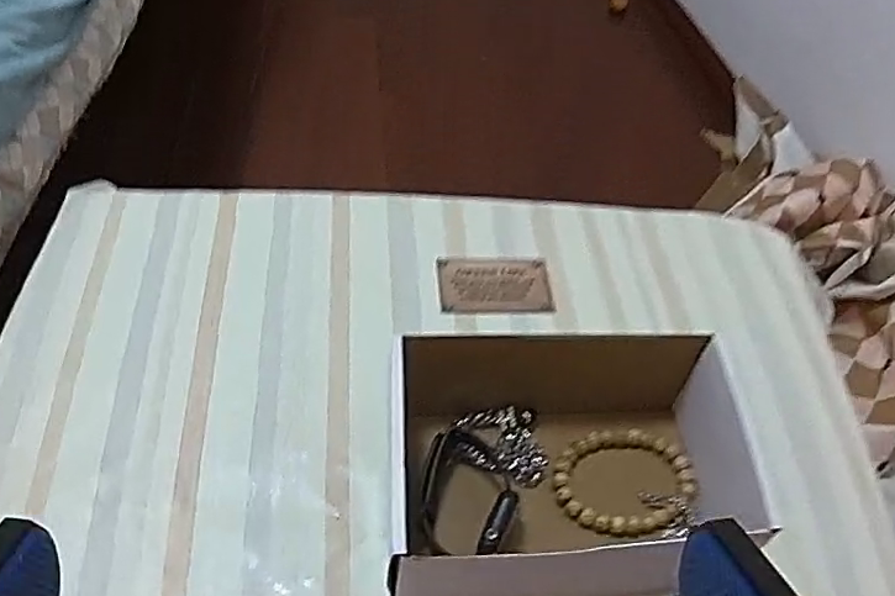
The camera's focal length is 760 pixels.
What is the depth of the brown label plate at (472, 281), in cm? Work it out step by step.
Real span ≈ 7.6 cm
Edge pixels: (440, 286), (551, 286)
Span in pixels = 551 − 440 = 111 px
Distance from the camera = focal length × real span ÷ span in pixels = 760 × 7.6 ÷ 111 = 52.0 cm
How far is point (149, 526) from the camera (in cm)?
38.6
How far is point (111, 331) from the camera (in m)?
0.476
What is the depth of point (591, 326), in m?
0.482
